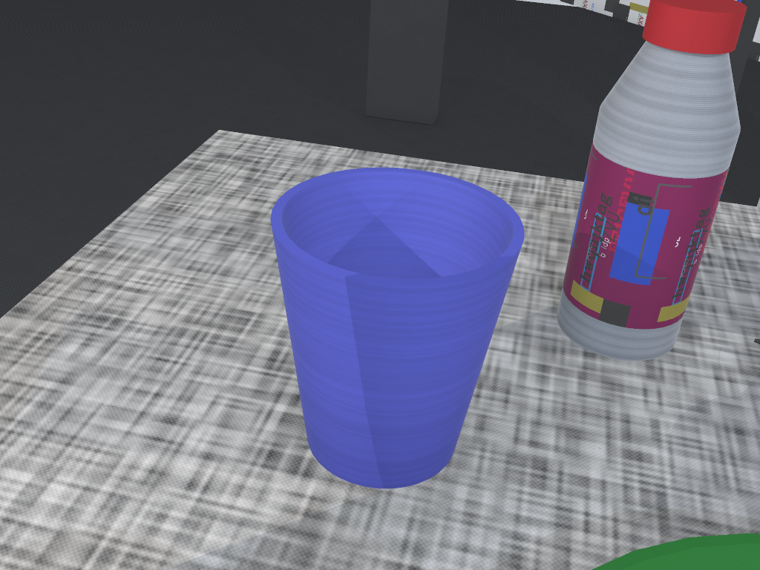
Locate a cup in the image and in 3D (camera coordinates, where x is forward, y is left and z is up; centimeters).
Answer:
(390, 333), at (20.5, -0.3, -1.2)

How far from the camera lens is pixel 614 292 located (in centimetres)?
29.6

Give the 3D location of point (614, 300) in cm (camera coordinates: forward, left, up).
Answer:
(29.8, -8.7, -0.6)

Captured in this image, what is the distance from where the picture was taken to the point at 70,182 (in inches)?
82.22

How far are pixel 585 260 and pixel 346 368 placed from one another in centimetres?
12.5

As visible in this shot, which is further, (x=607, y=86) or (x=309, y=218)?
(x=607, y=86)

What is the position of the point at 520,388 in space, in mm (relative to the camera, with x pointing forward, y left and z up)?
(291, -51, -38)

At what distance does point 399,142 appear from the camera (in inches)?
96.76

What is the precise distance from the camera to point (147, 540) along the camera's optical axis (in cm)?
22.4

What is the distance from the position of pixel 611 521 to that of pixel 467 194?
0.108 m

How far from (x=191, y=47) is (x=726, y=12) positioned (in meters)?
3.185

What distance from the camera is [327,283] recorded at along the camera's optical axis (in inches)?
7.91

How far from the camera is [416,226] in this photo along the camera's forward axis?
0.259 metres

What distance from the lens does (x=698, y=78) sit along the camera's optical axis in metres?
0.259

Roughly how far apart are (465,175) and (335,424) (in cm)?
24.8

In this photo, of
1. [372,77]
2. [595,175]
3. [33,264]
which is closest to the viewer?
[595,175]

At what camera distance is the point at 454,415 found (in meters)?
0.237

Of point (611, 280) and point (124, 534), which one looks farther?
point (611, 280)
